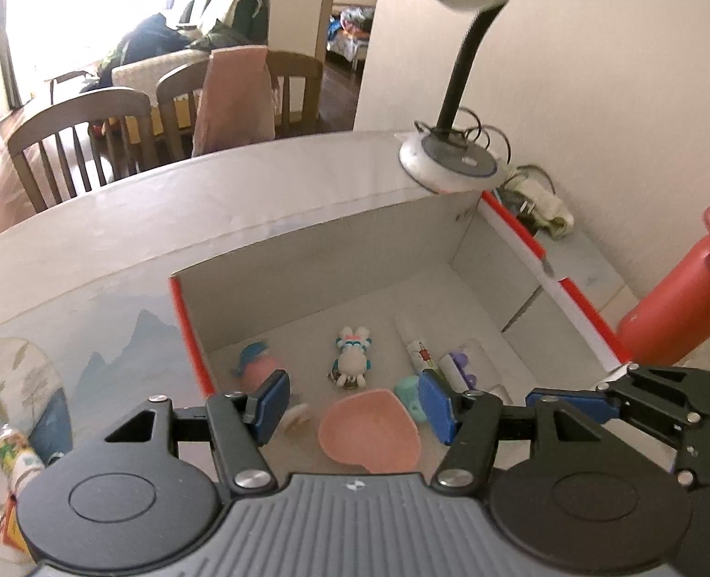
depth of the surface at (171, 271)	31.7 cm.
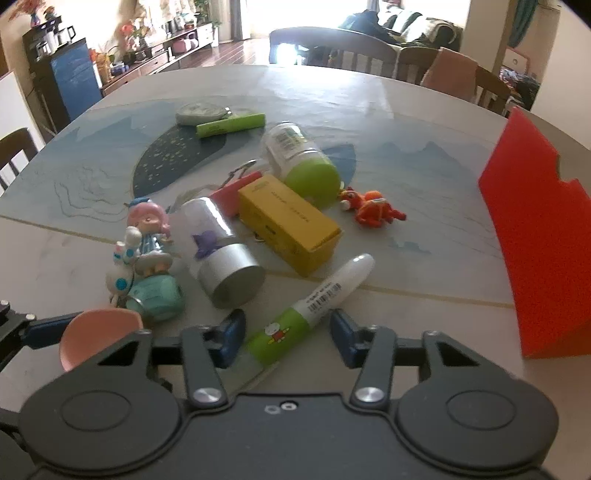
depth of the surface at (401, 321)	16.4 cm.
